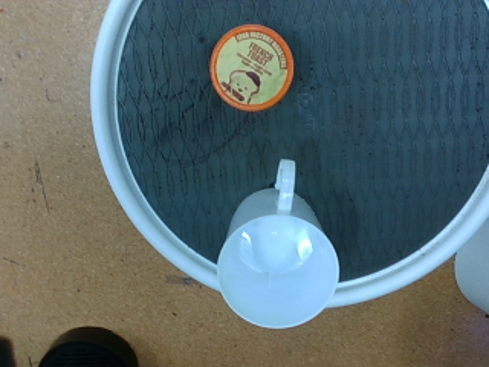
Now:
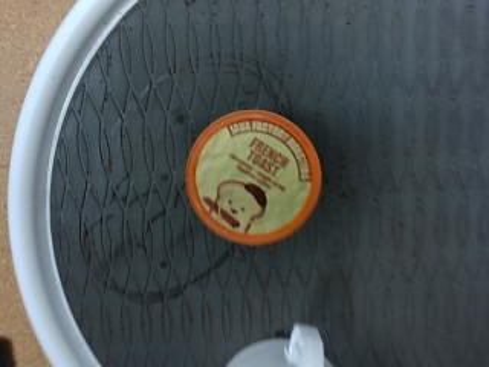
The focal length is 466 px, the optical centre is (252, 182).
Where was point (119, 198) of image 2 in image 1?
[163, 96]
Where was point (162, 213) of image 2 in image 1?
[191, 106]
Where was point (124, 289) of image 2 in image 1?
[168, 158]
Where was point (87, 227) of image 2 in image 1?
[142, 116]
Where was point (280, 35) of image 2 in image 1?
out of view
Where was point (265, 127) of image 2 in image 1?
[258, 35]
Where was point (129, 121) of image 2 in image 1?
[167, 42]
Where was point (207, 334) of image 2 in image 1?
[224, 187]
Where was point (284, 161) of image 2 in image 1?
[270, 56]
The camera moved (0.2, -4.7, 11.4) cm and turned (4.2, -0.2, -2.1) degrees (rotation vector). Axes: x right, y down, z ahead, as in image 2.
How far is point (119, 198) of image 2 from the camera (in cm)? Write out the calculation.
Same point in image 1: (163, 96)
Lens distortion: small
With the camera's turn undone = (163, 96) rotated by (-4.2, 0.2, 2.1) degrees = (168, 128)
Parallax in y = 128 − 198 = -70 px
Pixels from centre = 128 − 182 = -54 px
Depth = (focal length × move down − pixels from centre × move ahead) ÷ parallax = (466 × (-4.7) − (-54) × 11.4) ÷ (-70) = (-2190.2 − (-615.6)) ÷ (-70) = -1574.6 ÷ (-70) = 22.5 cm
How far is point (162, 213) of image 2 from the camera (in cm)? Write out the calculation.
Same point in image 1: (191, 106)
Lens distortion: small
With the camera's turn undone = (191, 106) rotated by (-4.2, 0.2, 2.1) degrees = (195, 139)
Parallax in y = 139 − 213 = -74 px
Pixels from centre = 139 − 182 = -43 px
Depth = (focal length × move down − pixels from centre × move ahead) ÷ parallax = (466 × (-4.7) − (-43) × 11.4) ÷ (-74) = (-2190.2 − (-490.2)) ÷ (-74) = -1700 ÷ (-74) = 23.0 cm
